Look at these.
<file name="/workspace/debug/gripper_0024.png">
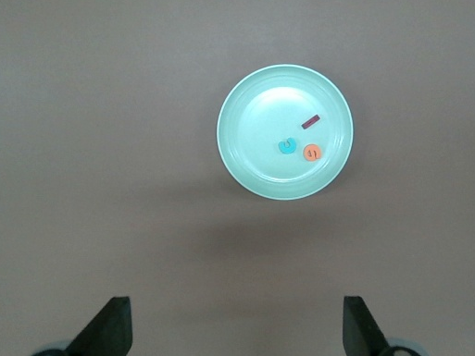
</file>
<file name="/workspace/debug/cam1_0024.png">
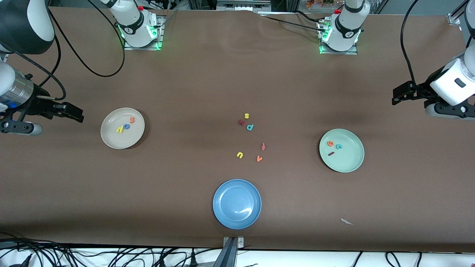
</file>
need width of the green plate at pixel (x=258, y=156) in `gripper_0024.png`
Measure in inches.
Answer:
around 7.9 inches
